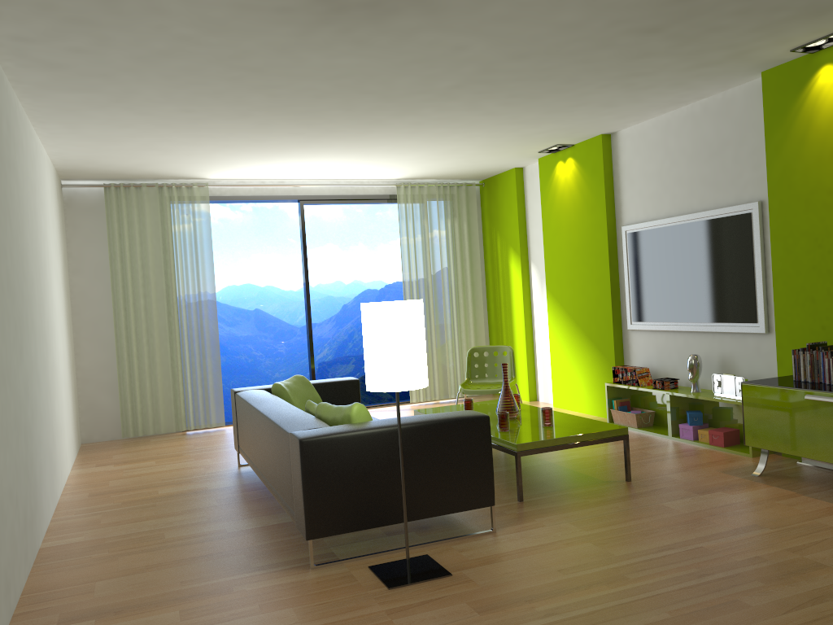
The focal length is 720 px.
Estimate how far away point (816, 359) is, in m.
4.444
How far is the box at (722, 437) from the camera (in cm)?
534.3
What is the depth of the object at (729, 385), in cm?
527.1
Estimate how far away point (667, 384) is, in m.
5.879
